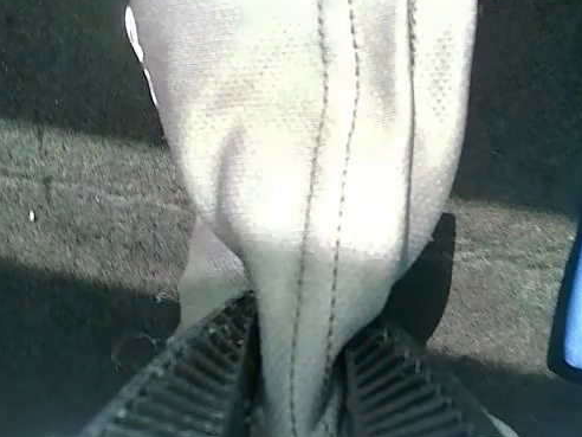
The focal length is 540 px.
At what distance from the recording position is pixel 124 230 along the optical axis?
259 mm

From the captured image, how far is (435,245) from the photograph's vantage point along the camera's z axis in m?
0.245

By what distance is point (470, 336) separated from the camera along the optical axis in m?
0.253

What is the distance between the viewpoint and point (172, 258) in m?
0.260

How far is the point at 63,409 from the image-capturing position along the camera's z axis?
0.285 metres

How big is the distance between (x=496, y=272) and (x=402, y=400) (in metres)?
0.170

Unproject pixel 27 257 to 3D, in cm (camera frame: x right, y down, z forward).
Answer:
(-12.8, 1.9, 26.9)

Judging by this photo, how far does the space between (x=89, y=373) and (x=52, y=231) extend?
0.075 m

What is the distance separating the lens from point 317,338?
11.0 cm

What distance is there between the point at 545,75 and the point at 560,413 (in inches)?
6.31

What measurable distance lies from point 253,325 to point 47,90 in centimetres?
18.7

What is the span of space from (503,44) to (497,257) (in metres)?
0.094

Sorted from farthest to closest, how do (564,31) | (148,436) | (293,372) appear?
(564,31) > (293,372) > (148,436)

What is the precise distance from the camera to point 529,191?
0.776 ft

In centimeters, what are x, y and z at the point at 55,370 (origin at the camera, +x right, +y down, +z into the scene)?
(-12.0, 7.7, 28.0)

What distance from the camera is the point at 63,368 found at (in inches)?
11.01

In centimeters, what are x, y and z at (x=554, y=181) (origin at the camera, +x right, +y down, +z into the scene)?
(11.7, -1.6, 23.4)

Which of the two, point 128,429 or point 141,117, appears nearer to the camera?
point 128,429

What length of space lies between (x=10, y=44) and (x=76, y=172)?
63mm

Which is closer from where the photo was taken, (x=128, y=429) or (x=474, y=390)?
(x=128, y=429)

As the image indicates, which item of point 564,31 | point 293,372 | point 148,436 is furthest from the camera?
point 564,31

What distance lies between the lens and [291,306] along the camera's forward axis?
11.1 cm

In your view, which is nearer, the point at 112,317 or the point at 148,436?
the point at 148,436
